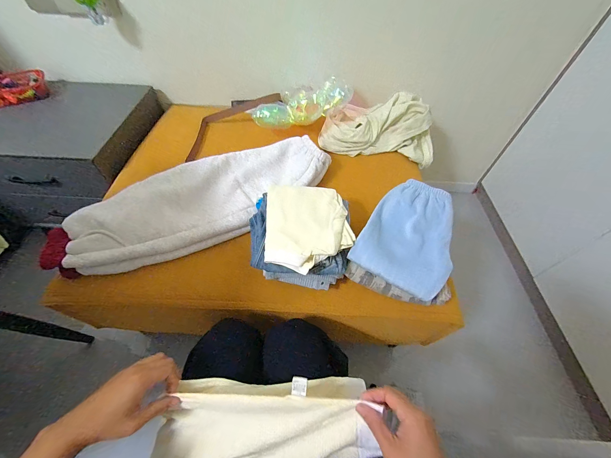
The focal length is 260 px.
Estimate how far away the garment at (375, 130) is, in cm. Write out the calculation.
Edges: (319, 133), (433, 152)
Actual size ~ 34.8 cm
Size in pixels = sqrt((433 - 319)**2 + (152 - 133)**2) = 116 px
Distance = focal length * actual size / size in pixels = 260 * 34.8 / 116 = 78.0 cm
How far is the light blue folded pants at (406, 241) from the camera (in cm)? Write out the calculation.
Edges: (411, 178), (411, 302)
Actual size ~ 24.9 cm
Size in pixels = 302 - 178 = 124 px
Distance = focal length * actual size / size in pixels = 260 * 24.9 / 124 = 52.2 cm
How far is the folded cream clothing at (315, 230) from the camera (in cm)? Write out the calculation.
Edges: (265, 236), (355, 236)
Actual size ~ 17.4 cm
Size in pixels = 355 - 265 = 90 px
Distance = focal length * actual size / size in pixels = 260 * 17.4 / 90 = 50.3 cm
